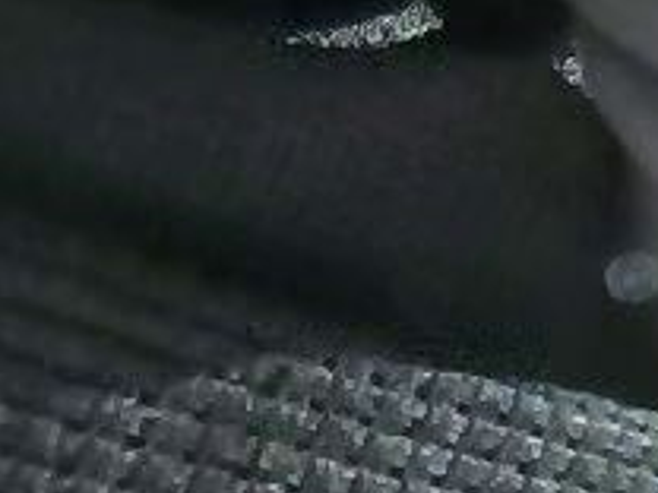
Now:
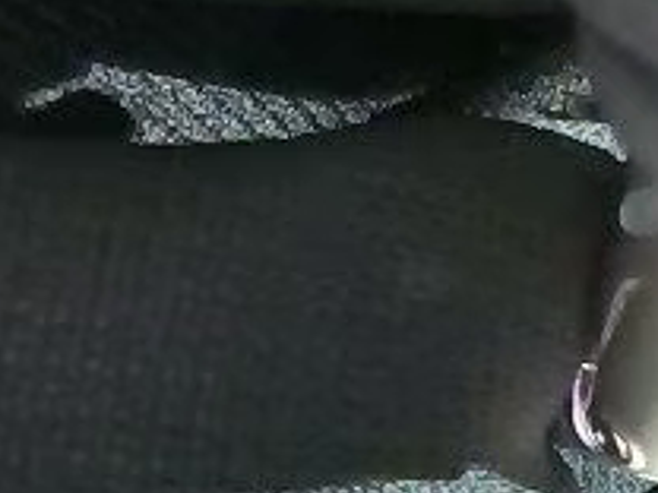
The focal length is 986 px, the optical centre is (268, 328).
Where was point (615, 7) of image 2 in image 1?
on the gripper
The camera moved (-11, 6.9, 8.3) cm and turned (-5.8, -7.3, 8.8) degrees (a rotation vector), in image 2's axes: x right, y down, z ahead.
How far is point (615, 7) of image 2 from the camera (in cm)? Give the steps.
Match in image 1: it moves with the camera, so can't triangulate
Estimated depth ≈ 6.2 cm
